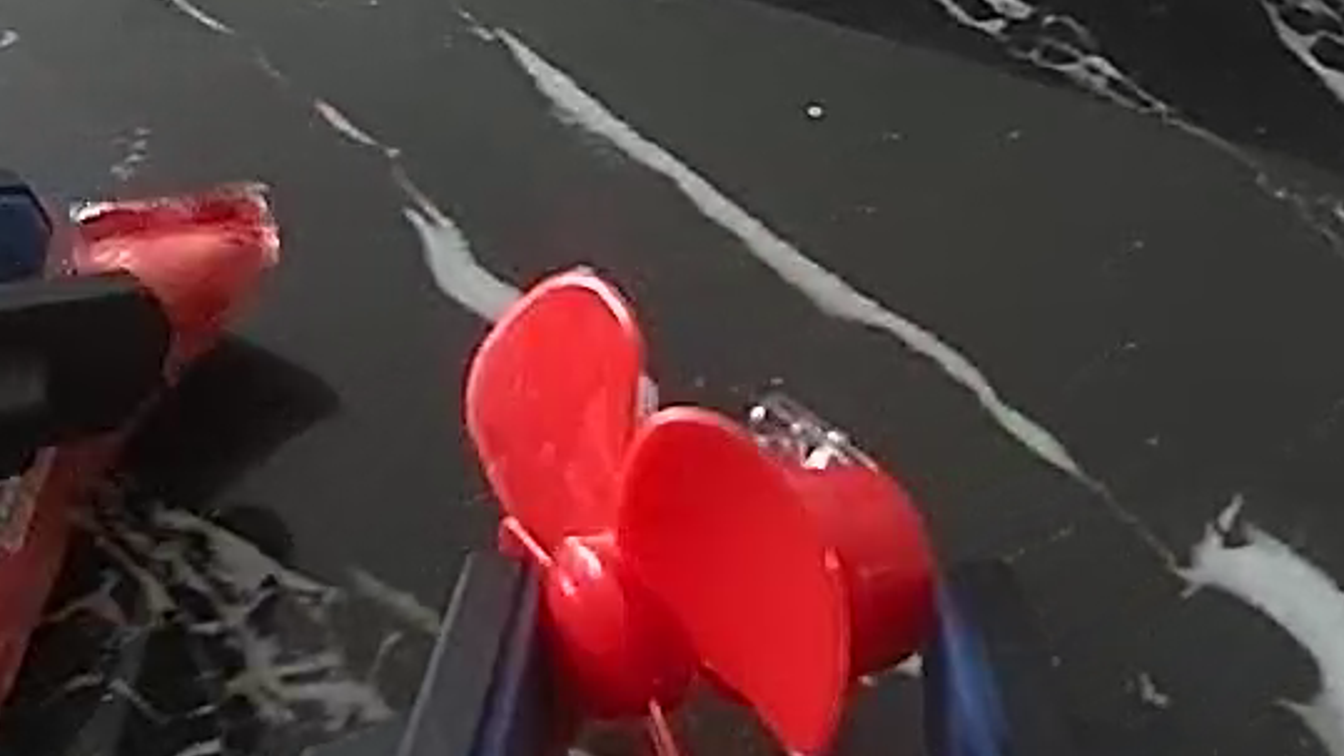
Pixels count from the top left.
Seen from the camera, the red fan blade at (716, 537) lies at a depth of 0.101 meters.
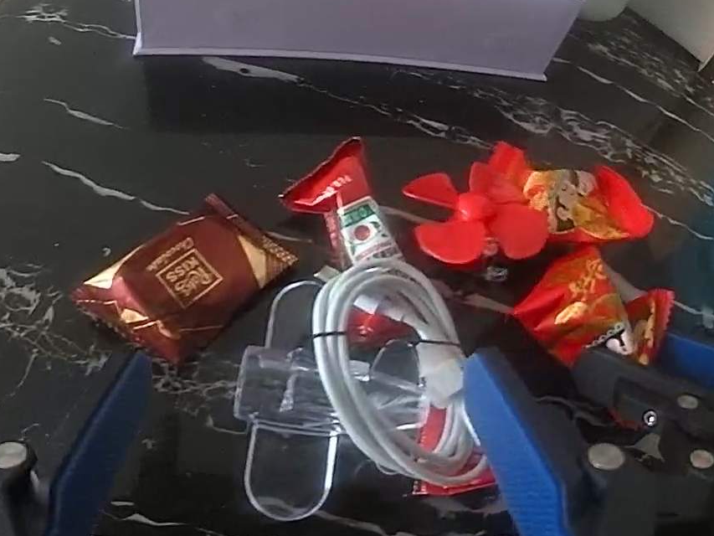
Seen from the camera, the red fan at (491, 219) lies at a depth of 0.174 meters.
